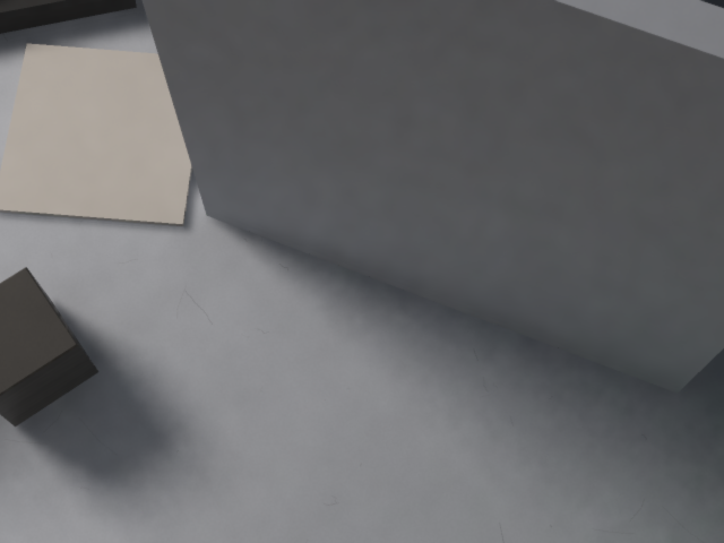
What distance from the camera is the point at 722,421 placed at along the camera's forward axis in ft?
1.477

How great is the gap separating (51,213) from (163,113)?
2.44 inches

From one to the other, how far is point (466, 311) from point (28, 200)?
182mm

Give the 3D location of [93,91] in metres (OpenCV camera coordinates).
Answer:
(-0.113, -0.076, 0.496)

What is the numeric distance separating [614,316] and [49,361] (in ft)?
0.657

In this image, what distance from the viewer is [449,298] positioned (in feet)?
1.497

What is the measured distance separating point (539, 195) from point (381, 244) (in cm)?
9.8

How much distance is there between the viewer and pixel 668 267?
1.173 feet

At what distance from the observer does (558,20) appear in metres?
0.265

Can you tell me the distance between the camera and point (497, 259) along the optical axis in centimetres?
40.3

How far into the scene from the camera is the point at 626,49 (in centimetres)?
26.5

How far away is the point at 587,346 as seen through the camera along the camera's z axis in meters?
0.446

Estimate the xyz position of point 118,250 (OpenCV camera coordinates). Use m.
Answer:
(-0.098, -0.008, 0.473)

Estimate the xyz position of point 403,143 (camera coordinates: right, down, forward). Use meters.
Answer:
(0.012, -0.038, 0.351)

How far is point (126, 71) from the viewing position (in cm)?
49.9

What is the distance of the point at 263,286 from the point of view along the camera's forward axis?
1.536ft
